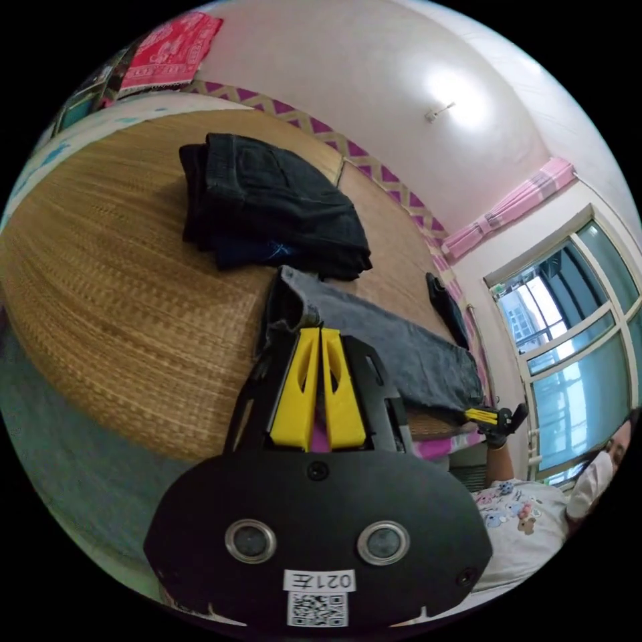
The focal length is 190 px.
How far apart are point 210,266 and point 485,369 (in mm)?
1694

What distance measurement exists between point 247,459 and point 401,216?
172.1 cm

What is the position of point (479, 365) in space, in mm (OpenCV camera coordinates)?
(1056, 274, 1021)

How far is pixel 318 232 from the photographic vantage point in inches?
12.34

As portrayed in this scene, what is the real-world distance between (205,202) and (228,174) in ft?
0.265

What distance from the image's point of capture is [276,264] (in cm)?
31.0

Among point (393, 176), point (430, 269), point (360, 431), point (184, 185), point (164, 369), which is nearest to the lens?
point (360, 431)

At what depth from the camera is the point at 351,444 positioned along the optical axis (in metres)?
0.060

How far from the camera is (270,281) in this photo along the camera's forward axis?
11.61 inches

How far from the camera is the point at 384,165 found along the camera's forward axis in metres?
1.376

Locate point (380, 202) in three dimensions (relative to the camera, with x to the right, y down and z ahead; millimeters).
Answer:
(382, -852, 1116)

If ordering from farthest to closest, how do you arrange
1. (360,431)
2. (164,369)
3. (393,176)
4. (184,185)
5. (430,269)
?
(393,176)
(430,269)
(184,185)
(164,369)
(360,431)

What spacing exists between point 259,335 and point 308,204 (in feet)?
0.792

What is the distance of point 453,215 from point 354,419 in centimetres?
249.2

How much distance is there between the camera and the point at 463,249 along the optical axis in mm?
1667

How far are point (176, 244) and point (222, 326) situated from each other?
0.154m

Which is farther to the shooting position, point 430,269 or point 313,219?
point 430,269

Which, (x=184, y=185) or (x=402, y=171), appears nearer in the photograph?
(x=184, y=185)

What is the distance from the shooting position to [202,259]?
0.234 meters

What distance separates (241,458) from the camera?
4.7 cm

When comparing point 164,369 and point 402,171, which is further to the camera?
point 402,171

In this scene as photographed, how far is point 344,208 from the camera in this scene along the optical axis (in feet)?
1.212

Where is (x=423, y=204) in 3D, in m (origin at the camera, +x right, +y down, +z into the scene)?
(1.075, -1.325, 1.652)
